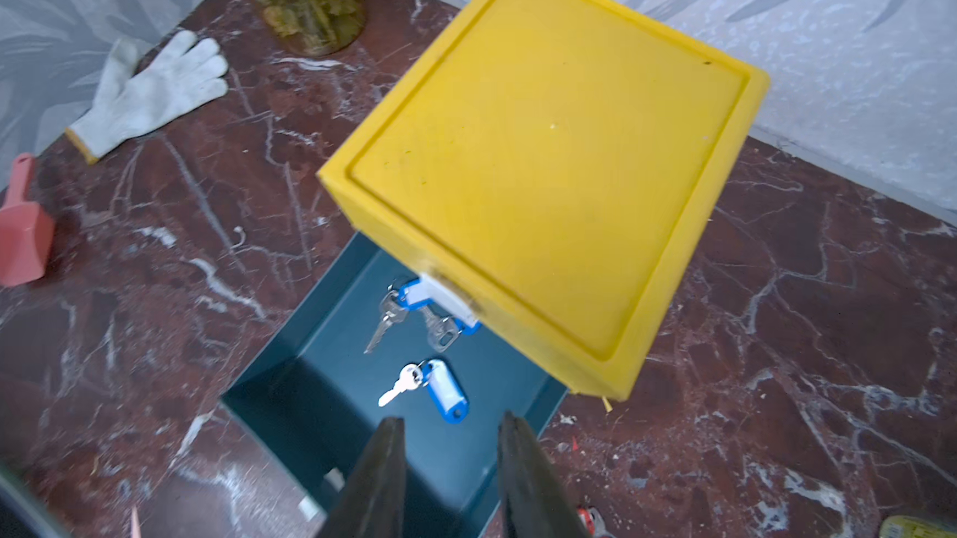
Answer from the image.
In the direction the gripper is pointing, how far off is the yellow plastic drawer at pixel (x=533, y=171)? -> About 134 mm, forward only.
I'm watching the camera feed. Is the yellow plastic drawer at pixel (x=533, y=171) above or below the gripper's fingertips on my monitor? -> In the photo, the yellow plastic drawer at pixel (x=533, y=171) is above the gripper's fingertips.
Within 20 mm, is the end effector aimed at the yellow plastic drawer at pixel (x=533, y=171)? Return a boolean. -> false
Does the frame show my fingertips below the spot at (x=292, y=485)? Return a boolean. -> False.
